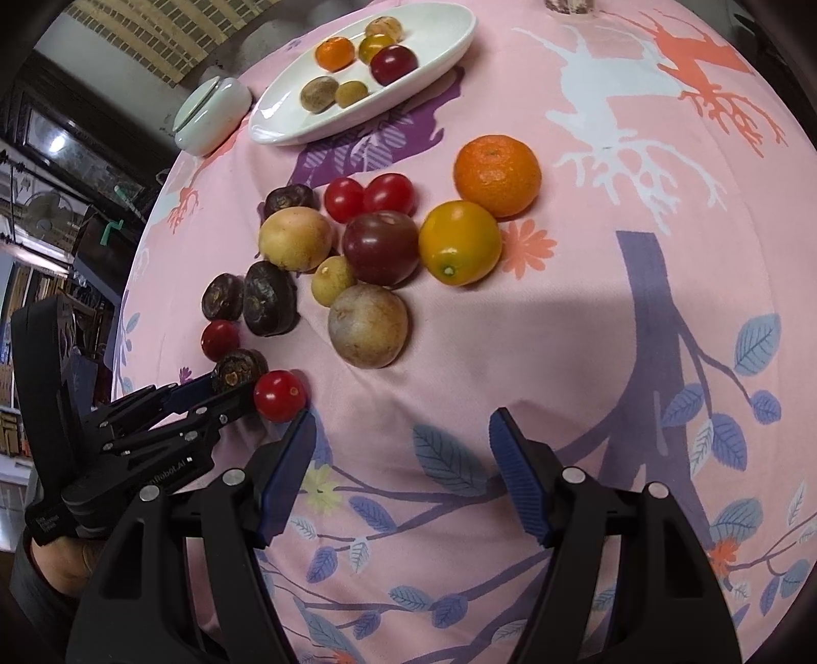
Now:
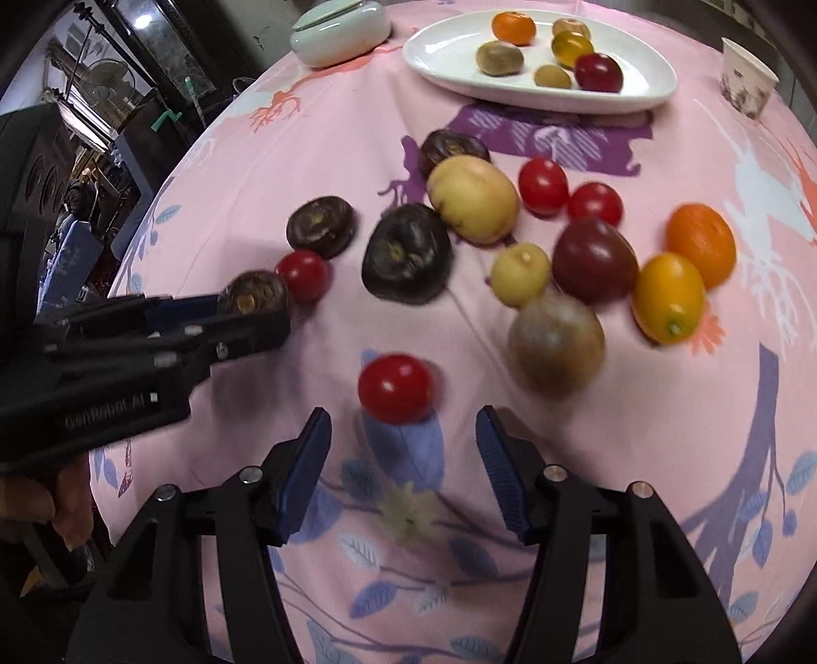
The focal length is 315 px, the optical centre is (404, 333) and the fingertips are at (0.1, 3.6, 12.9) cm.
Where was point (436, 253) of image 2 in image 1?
[274, 293]
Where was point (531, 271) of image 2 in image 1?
[331, 279]
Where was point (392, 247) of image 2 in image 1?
[253, 299]
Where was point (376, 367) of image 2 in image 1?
[260, 385]
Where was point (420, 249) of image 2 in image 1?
[265, 295]
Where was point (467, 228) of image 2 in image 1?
[288, 266]
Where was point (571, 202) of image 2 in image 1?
[365, 203]
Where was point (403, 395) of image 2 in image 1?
[280, 399]
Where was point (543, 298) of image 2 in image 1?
[338, 296]
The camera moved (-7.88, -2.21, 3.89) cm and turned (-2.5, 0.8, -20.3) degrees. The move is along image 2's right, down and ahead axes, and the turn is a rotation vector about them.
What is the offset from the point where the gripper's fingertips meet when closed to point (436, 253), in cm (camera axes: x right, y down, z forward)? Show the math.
Match in image 1: (274, 293)
Lens distortion: small
Corrected for the turn = (274, 293) rotated by (2.5, -0.8, 20.3) degrees = (292, 235)
Shift in x = 292 - 436 = -144 px
Pixels from centre = 292 - 404 = -112 px
Depth = (focal length * move right - pixels from centre * move ahead) / shift = (315 * (-7.88) - (-112) * 3.89) / (-144) = (-2482.2 - (-435.68)) / (-144) = -2046.52 / (-144) = 14.2 cm
Right of the camera = (x - centre x) * depth / focal length = (436 - 404) * 14.2 / 315 = 1.4 cm
Down from the camera = (y - centre y) * depth / focal length = (253 - 333) * 14.2 / 315 = -3.6 cm
From the fingertips = (right, down, depth) - fingertips = (1.4, -3.6, 14.2) - (0.1, 3.6, 12.9) = (1.3, -7.2, 1.3) cm
Would the fingertips close on that exact spot? no
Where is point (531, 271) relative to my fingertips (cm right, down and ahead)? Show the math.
Match in image 1: (331, 279)
Lens distortion: small
Corrected for the turn = (331, 279) rotated by (2.5, -0.8, 20.3) degrees = (352, 242)
Shift in x = 352 - 531 = -179 px
Pixels from centre = 352 - 404 = -52 px
Depth = (focal length * move right - pixels from centre * move ahead) / shift = (315 * (-7.88) - (-52) * 3.89) / (-179) = (-2482.2 - (-202.28)) / (-179) = -2279.92 / (-179) = 12.7 cm
Right of the camera: about 5.5 cm
Down from the camera: about -2.7 cm
From the fingertips = (right, down, depth) - fingertips = (5.5, -2.7, 12.7) - (0.1, 3.6, 12.9) = (5.4, -6.3, -0.2) cm
Would the fingertips close on that exact spot? no
